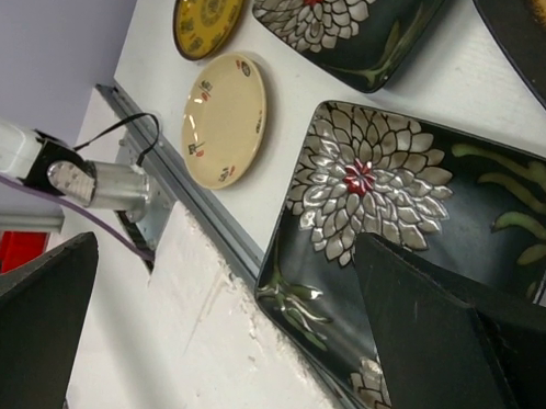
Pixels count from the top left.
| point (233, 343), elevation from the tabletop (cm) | 0.0 |
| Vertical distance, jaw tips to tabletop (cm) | 19.6 |
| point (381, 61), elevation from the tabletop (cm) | 1.7 |
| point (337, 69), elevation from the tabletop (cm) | 2.2 |
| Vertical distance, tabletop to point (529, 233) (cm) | 1.6 |
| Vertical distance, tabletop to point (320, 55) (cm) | 1.9 |
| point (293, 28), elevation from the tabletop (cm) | 1.7 |
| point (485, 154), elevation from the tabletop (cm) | 2.1 |
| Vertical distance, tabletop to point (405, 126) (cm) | 2.1 |
